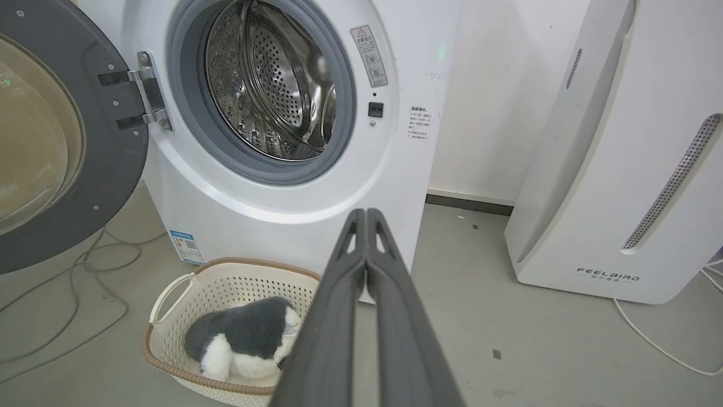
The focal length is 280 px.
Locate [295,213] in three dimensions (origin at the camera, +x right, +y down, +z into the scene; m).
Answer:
(-0.136, 0.027, 0.570)

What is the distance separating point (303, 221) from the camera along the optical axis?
1.838 ft

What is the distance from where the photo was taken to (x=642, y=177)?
500 millimetres

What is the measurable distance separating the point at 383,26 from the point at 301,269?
0.459 metres

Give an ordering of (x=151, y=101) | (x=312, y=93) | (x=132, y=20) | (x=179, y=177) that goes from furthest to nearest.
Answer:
(x=312, y=93) → (x=179, y=177) → (x=151, y=101) → (x=132, y=20)

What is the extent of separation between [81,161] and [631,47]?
0.894m

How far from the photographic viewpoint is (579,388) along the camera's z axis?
1.756 feet

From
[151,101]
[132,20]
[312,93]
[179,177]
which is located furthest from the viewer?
[312,93]

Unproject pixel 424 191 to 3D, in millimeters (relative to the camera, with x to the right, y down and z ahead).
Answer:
(104, -16, 459)

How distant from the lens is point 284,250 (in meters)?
0.620

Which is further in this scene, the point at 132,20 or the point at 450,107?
the point at 450,107

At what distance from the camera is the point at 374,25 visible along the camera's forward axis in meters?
0.361

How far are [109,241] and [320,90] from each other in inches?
32.22

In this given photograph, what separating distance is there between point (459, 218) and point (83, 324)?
1.103 metres

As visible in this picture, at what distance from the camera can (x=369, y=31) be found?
0.368m

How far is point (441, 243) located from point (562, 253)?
1.077 ft

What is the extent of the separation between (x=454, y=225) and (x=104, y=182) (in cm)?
92.8

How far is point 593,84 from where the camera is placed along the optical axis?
492 mm

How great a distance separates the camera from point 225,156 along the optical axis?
21.47 inches

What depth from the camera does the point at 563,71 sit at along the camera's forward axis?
2.411 feet

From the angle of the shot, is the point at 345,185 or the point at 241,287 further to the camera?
the point at 241,287

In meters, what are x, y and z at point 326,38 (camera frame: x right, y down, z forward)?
(-0.049, -0.227, 0.384)

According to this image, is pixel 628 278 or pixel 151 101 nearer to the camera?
pixel 151 101
